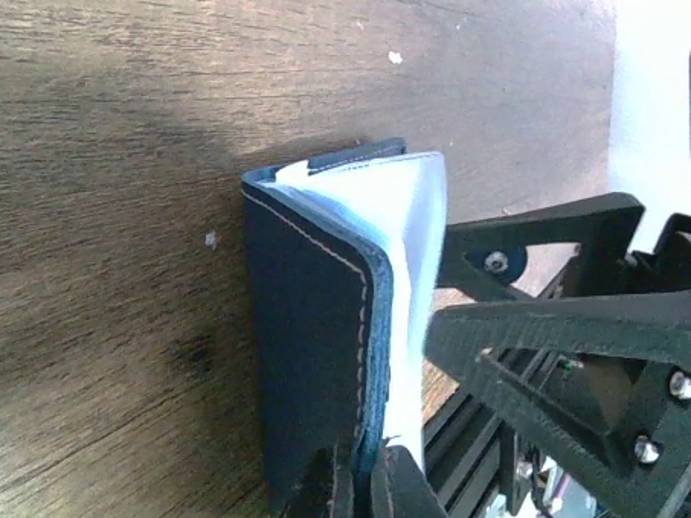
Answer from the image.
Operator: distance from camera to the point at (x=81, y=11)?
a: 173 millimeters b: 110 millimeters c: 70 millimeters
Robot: b: 110 millimeters
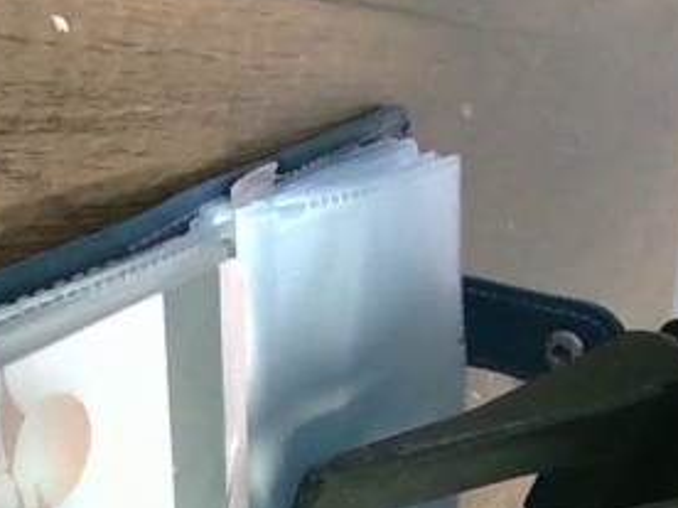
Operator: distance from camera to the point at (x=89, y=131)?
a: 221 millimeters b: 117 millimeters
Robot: b: 117 millimeters
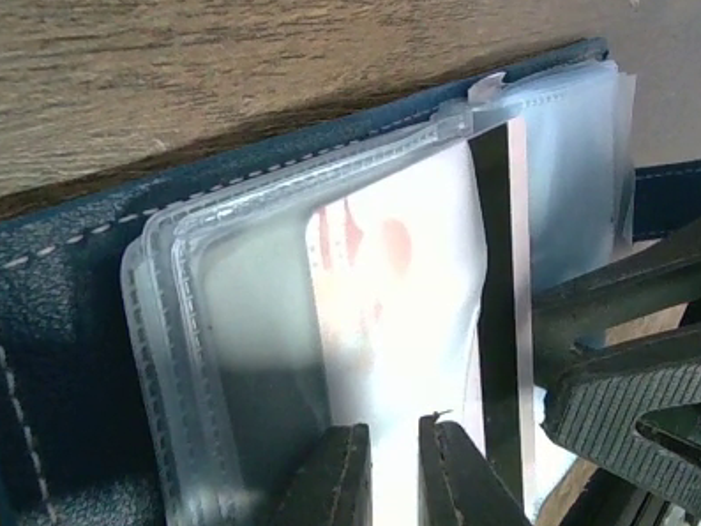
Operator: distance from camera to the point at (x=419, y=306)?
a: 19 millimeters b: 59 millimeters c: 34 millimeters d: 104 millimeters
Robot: d: 104 millimeters
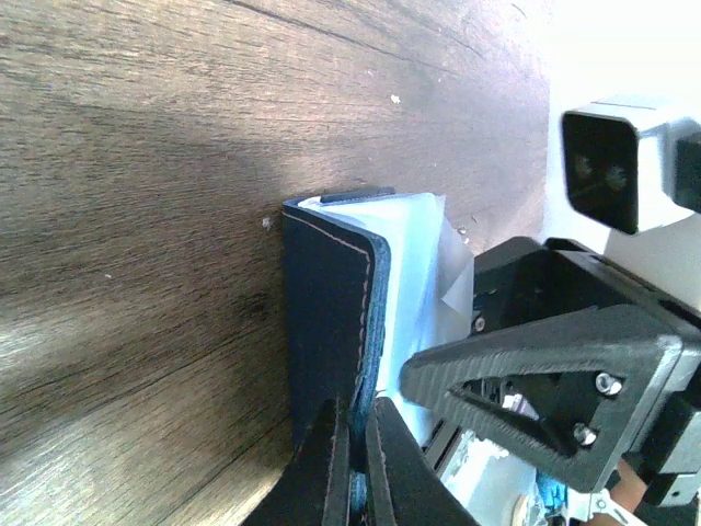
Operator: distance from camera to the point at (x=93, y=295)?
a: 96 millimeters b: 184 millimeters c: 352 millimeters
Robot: a: 96 millimeters
